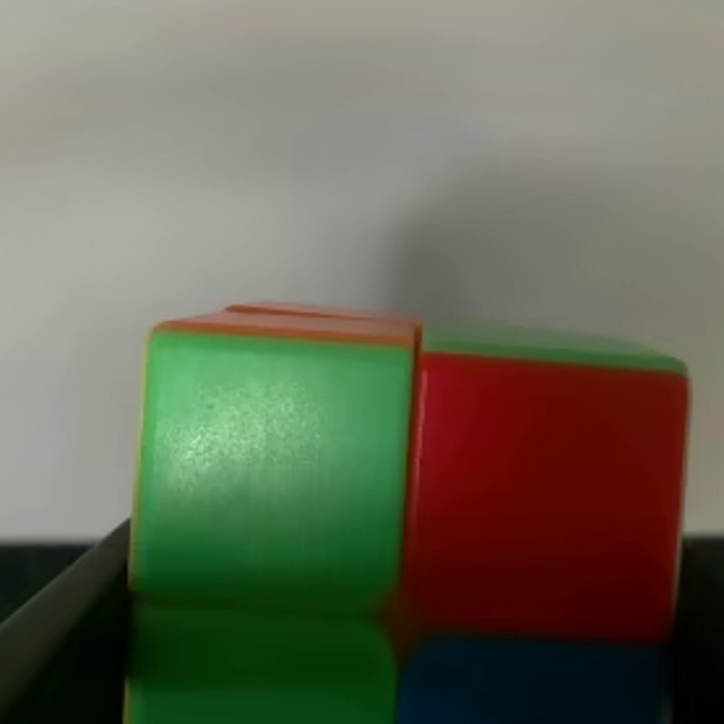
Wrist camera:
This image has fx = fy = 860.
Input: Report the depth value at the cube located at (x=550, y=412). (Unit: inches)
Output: ~3.1 inches.
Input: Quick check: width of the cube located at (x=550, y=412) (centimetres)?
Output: ~2.4 centimetres.
